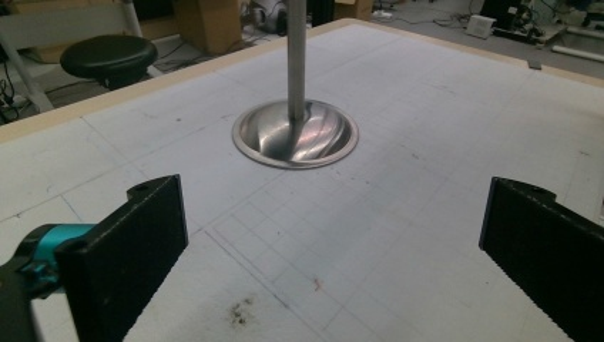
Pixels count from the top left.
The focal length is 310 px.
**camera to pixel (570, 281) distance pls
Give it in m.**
Around 0.062 m.

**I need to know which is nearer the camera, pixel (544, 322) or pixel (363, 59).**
Pixel (544, 322) is in front.

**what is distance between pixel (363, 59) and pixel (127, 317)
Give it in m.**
Straight line: 0.586 m.

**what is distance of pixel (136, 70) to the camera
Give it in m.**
It's about 1.108 m away.

